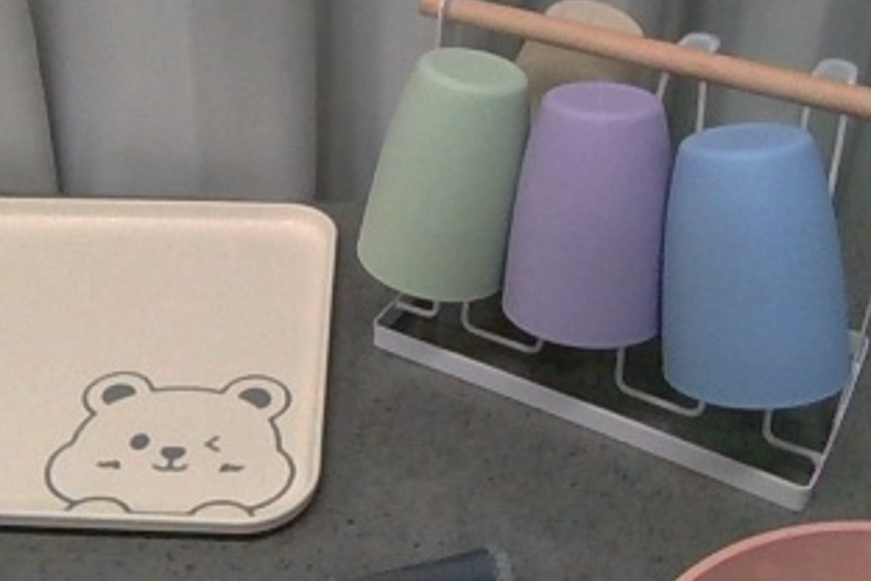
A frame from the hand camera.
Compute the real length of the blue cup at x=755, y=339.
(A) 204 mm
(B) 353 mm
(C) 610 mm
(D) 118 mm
(D) 118 mm
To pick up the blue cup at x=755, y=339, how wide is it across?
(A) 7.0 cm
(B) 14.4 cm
(A) 7.0 cm
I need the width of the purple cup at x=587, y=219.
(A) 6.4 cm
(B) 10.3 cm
(A) 6.4 cm
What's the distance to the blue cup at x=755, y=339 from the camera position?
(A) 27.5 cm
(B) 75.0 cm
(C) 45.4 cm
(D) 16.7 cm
(C) 45.4 cm
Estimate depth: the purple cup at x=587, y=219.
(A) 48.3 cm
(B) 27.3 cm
(A) 48.3 cm
